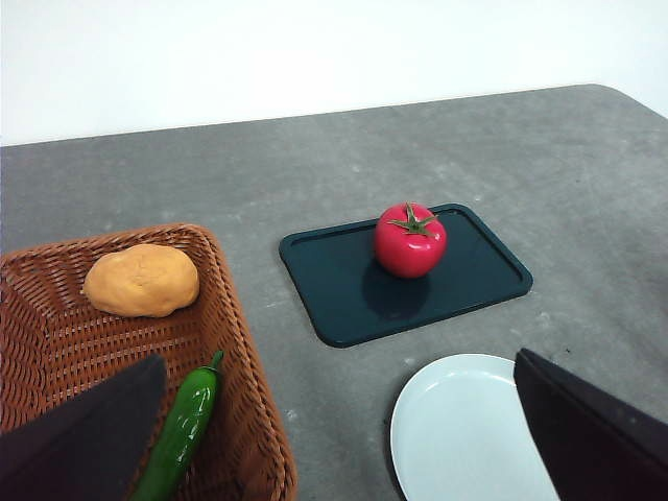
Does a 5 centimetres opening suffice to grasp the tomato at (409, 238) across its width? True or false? False.
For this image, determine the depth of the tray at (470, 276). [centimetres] Around 54.9 centimetres.
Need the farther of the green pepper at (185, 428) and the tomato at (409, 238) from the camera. The tomato.
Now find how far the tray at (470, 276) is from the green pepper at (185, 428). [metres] Around 0.347 metres.
